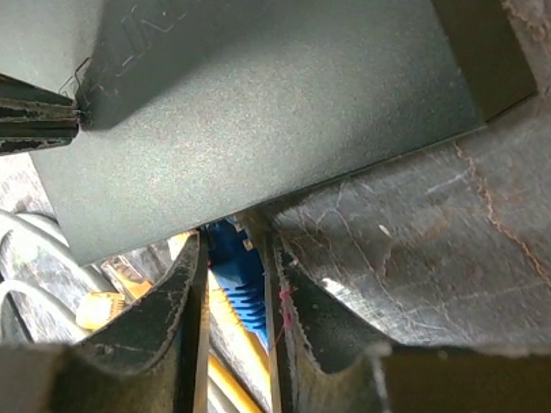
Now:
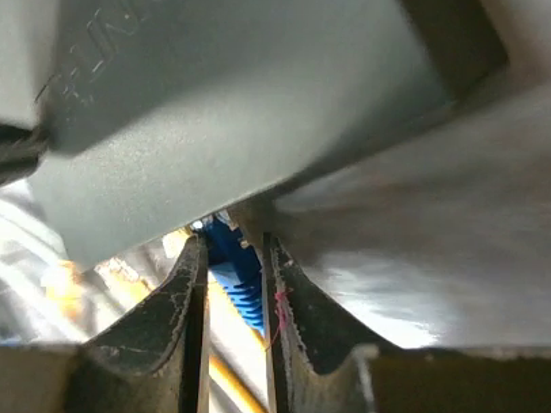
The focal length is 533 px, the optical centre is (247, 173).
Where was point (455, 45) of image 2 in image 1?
moved
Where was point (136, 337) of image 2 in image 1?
on the gripper
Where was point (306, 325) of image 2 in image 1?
on the gripper
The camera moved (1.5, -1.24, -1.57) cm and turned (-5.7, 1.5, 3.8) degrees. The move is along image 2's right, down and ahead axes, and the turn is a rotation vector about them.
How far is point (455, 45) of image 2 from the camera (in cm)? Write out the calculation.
Same point in image 1: it moved, so can't triangulate
Depth ~ 8.1 cm
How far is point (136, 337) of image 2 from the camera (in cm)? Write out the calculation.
Same point in image 1: it moves with the camera, so can't triangulate
Depth ~ 7.9 cm
